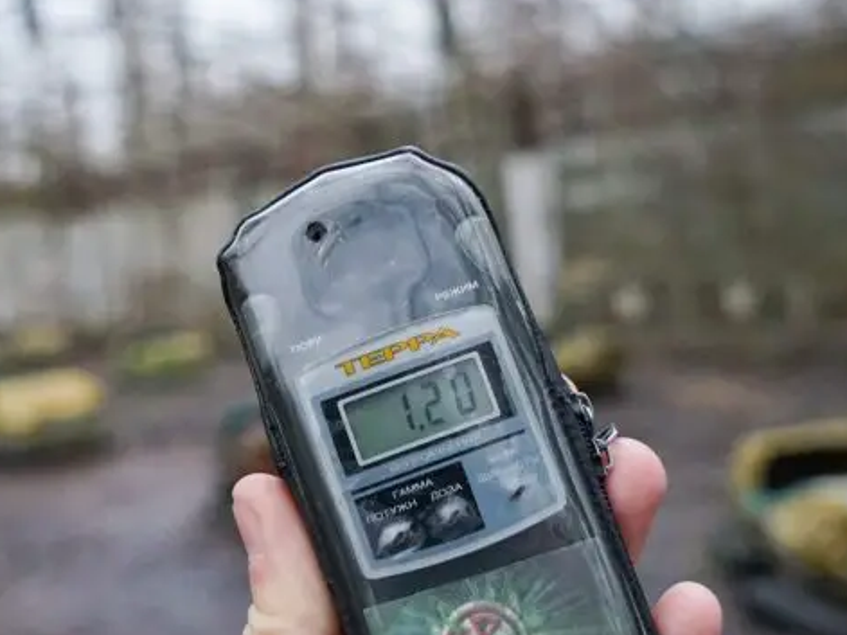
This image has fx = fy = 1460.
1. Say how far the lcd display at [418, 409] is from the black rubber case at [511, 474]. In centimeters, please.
2.3 cm
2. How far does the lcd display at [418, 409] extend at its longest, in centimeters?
3.0 cm
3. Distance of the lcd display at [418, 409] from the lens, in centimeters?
29.3 cm
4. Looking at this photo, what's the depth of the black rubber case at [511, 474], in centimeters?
29.1 cm
